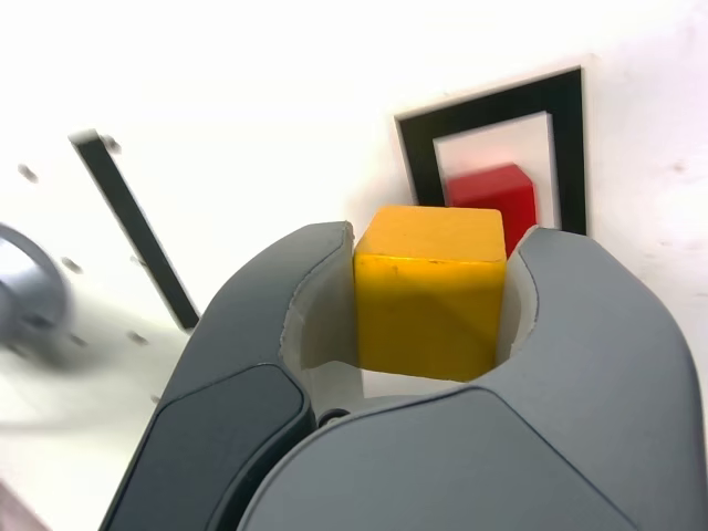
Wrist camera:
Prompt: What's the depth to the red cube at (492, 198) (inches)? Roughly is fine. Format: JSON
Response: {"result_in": 9}

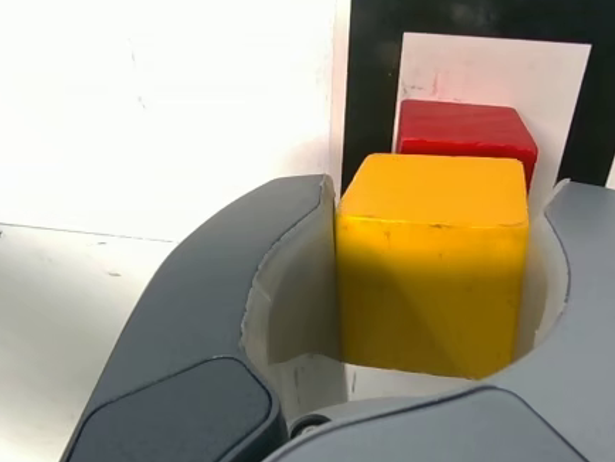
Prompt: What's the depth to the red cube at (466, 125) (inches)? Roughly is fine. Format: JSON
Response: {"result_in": 7}

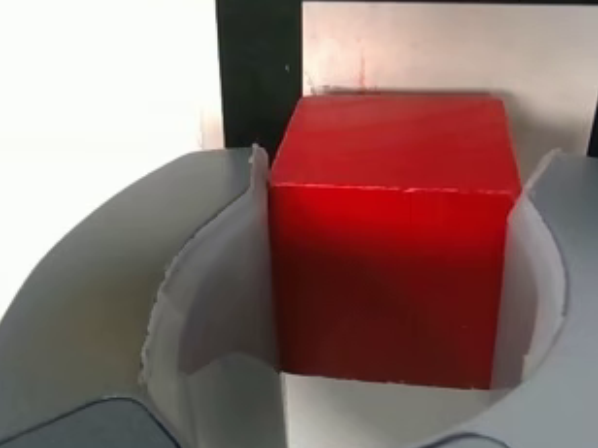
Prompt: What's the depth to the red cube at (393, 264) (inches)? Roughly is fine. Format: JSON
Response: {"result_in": 5}

